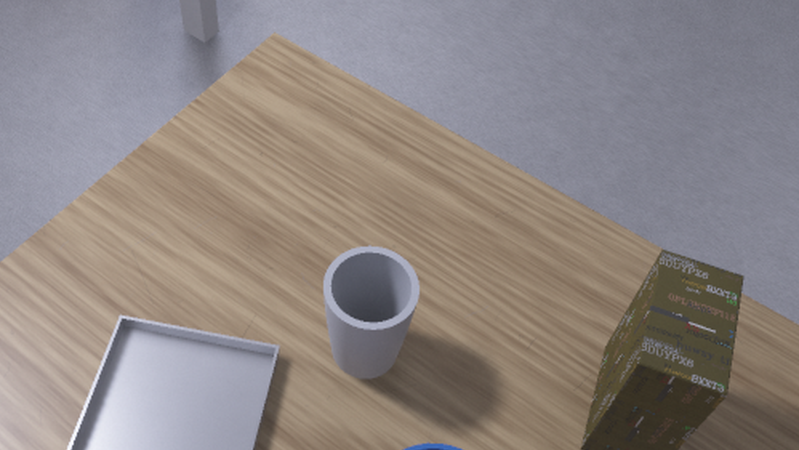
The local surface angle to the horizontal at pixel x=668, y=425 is 90°.
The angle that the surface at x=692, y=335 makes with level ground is 0°.
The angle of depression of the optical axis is 55°.
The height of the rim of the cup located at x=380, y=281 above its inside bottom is 79 millimetres.
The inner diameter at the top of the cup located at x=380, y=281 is 52 millimetres.
